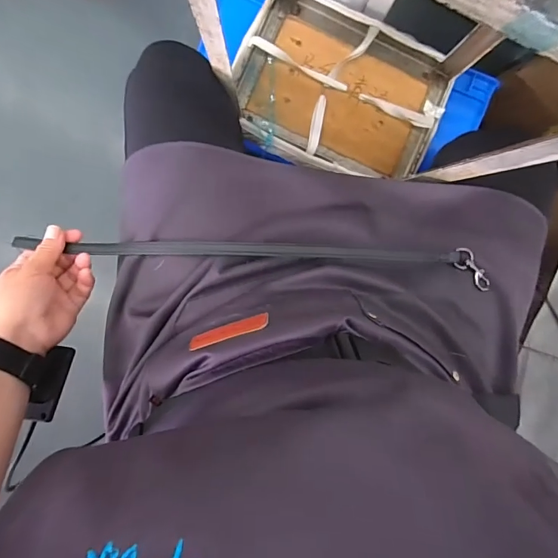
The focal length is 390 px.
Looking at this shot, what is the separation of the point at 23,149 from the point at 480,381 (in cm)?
118.5

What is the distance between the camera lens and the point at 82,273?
392 mm

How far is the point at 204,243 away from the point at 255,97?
36.9 centimetres

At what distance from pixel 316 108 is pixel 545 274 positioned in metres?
0.50

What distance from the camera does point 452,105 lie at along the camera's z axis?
0.72 metres

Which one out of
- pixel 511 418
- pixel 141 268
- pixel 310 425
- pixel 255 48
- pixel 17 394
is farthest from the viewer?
pixel 255 48

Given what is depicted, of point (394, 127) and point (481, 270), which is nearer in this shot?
point (481, 270)

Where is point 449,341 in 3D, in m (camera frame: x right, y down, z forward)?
(0.174, 0.063, 0.406)

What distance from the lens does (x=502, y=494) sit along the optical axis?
16.3cm

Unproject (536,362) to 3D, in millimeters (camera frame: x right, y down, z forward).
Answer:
(424, 136, 660)

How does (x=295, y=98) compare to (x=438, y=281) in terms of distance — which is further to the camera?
(x=295, y=98)

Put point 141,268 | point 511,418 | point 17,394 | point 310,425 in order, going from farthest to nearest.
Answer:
point 511,418 > point 141,268 > point 17,394 > point 310,425

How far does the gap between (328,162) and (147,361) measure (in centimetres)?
42.9

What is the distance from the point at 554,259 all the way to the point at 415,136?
0.33m

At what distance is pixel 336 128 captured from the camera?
652mm

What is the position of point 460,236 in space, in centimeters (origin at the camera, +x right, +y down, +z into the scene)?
(19.8, -4.7, 42.7)

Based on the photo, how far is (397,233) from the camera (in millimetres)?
461

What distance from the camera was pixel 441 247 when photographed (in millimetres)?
435

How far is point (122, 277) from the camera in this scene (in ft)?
1.29

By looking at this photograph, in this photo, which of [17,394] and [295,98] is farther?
[295,98]

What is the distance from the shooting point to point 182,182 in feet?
1.29

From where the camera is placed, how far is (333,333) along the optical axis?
0.32 meters

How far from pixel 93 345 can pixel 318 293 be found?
0.798ft
